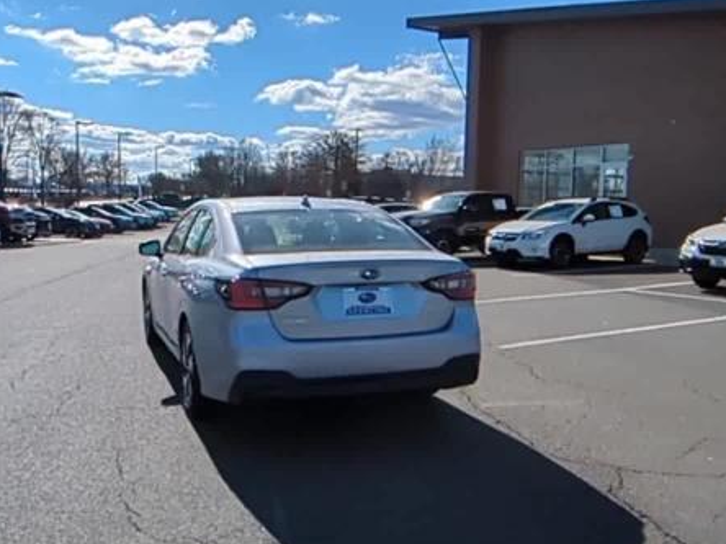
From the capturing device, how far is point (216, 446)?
5.36m

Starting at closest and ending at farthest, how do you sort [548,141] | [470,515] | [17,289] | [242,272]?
1. [470,515]
2. [242,272]
3. [17,289]
4. [548,141]

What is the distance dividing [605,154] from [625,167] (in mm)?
931

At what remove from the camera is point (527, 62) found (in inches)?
1121

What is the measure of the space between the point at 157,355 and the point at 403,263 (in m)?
3.86

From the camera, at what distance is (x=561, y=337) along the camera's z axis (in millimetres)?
9753

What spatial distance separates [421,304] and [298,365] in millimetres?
870

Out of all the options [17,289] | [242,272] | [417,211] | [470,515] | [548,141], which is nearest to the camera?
[470,515]

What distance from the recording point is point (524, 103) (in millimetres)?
28775

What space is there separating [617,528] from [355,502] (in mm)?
1307

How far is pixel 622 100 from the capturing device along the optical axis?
26.0 metres

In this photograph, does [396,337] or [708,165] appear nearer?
[396,337]

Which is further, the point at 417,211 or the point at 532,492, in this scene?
the point at 417,211

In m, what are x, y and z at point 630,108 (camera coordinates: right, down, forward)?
(7.94, -4.86, 25.79)

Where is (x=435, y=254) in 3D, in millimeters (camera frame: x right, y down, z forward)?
(476, -118, 5625)

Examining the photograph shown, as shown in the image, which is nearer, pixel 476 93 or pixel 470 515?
pixel 470 515

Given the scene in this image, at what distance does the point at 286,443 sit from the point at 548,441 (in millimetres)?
1704

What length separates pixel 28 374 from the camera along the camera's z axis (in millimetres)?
7426

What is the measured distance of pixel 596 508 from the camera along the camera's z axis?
4.46m

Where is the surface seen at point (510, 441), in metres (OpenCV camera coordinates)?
(0.96, 1.11, 5.60)

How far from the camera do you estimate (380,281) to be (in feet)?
17.0

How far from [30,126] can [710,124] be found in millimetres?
58833

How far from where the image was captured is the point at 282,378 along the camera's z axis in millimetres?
4992
